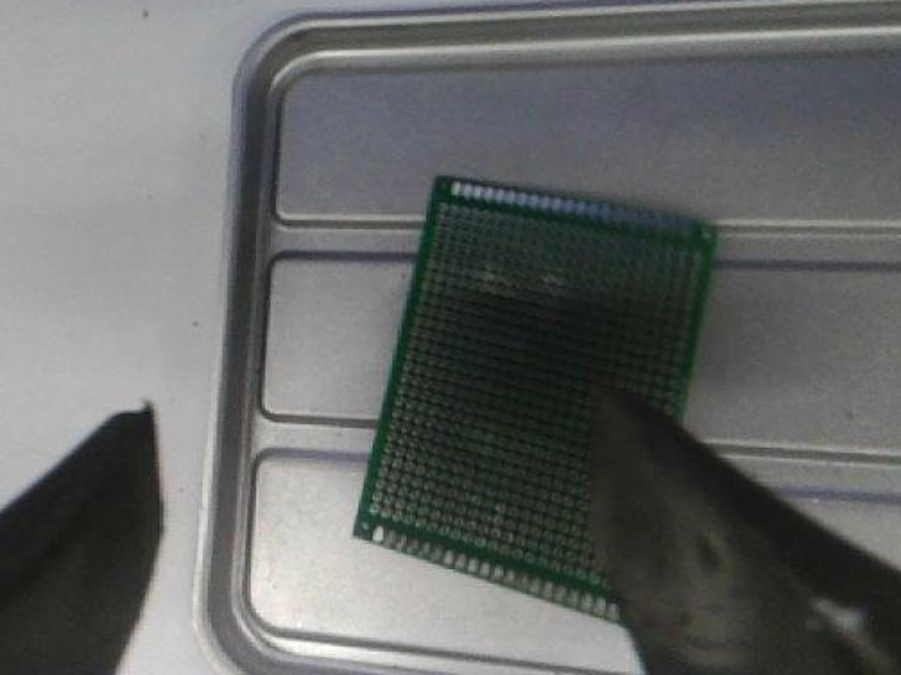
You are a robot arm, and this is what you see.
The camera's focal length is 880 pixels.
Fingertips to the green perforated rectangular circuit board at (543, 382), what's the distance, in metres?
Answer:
It's 0.082 metres.
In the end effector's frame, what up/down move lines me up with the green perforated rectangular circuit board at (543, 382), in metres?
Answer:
You'd move 0.027 metres down.
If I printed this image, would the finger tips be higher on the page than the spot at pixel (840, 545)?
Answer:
Yes.
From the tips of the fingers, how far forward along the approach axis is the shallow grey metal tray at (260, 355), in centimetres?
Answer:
Something like 8.3 centimetres.
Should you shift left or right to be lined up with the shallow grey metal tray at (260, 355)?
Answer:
Left, no doubt.
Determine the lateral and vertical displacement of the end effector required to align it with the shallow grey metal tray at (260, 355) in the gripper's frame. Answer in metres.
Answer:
Move 0.026 metres left and 0.029 metres down.
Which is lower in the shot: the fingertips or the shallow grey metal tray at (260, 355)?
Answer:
In the shot, the fingertips appear lower than the shallow grey metal tray at (260, 355).
